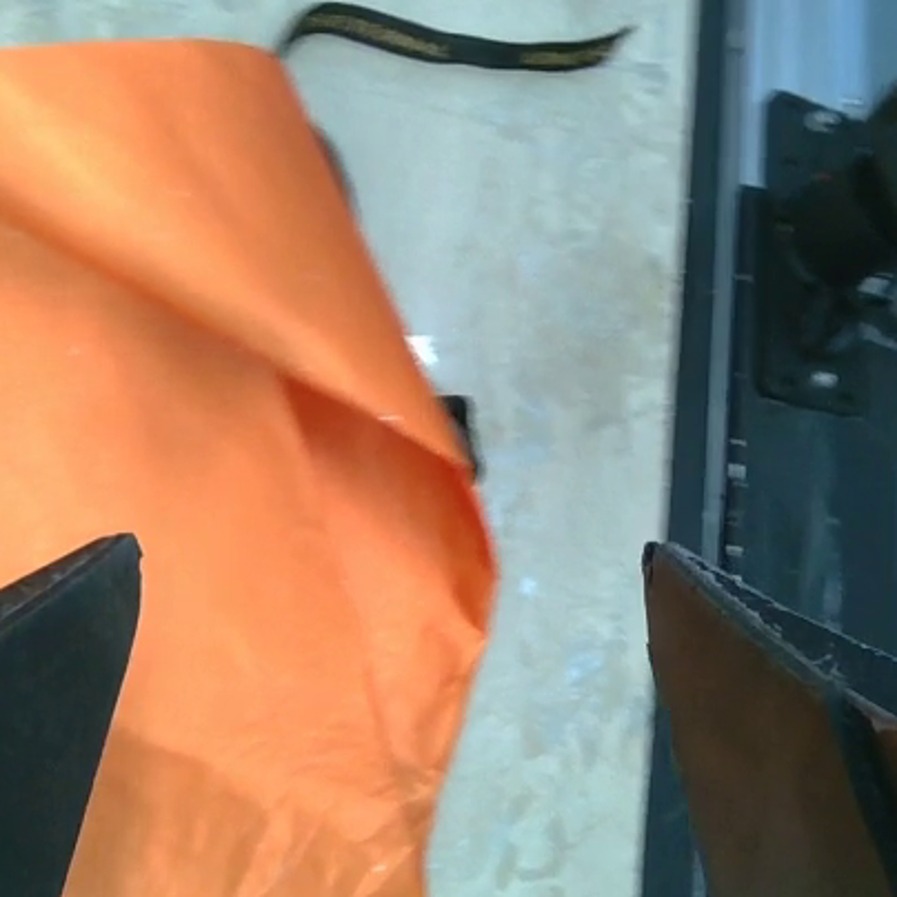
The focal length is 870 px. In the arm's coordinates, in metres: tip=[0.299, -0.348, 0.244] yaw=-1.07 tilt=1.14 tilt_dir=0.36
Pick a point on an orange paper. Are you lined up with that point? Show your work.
Orange paper: pixel (147, 340)
Spot straight below the gripper: (250, 613)
Gap right in the image: about -0.048 m
Gap up in the image: about 0.106 m
Image right, in the arm's axes = (cos(yaw), sin(yaw)) = (cos(-1.07), sin(-1.07)) = (0.480, -0.877)
Image up, in the arm's axes = (-sin(yaw), cos(yaw)) = (0.877, 0.480)
Move = gap right * image right + gap up * image up = -0.048 * (0.480, -0.877) + 0.106 * (0.877, 0.480) = (0.070, 0.093) m
New position = tip + move = (0.299, -0.348) + (0.070, 0.093) = (0.369, -0.255) m
Distance to move = sqrt(0.070^2 + 0.093^2) = 0.116 m
Lined up (within 0.02 m)? 0.116 >= 0.02, so no
